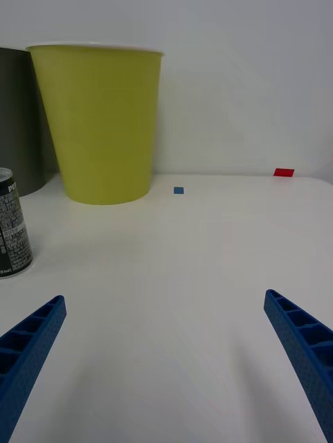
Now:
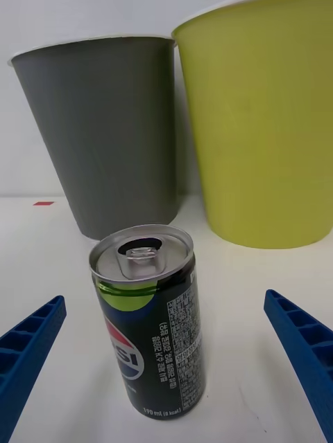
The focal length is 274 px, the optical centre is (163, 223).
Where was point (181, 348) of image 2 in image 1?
[6, 228]
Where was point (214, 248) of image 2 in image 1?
[64, 205]
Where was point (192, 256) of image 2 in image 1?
[9, 178]
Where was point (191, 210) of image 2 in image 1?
[56, 183]
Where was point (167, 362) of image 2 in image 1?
out of view
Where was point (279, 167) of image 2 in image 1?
[98, 149]
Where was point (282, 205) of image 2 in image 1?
[104, 174]
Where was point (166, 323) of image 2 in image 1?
out of view
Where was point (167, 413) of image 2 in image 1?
[2, 271]
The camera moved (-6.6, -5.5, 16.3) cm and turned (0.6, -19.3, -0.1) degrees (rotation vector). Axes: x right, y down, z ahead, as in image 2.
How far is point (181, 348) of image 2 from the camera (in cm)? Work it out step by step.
Match in image 1: (6, 228)
Lens distortion: small
Corrected for the turn = (6, 228) rotated by (-0.6, 19.3, 0.1) degrees = (112, 230)
Parallax in y = 230 - 348 = -118 px
Pixels from centre = 230 - 223 = 7 px
Depth = (focal length × move down - pixels from centre × move ahead) / parallax = (274 × (-5.5) - 7 × 16.3) / (-118) = (-1507 - 114.1) / (-118) = -1621.1 / (-118) = 13.7 cm
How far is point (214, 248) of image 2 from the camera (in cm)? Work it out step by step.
Match in image 1: (64, 205)
Lens distortion: small
Corrected for the turn = (64, 205) rotated by (-0.6, 19.3, 0.1) degrees = (160, 209)
Parallax in x = 160 - 214 = -54 px
Pixels from centre = 160 - 163 = -3 px
Depth = (focal length × move right - pixels from centre × move ahead) / parallax = (274 × (-6.6) - (-3) × 16.3) / (-54) = (-1808.4 - (-48.9)) / (-54) = -1759.5 / (-54) = 32.6 cm
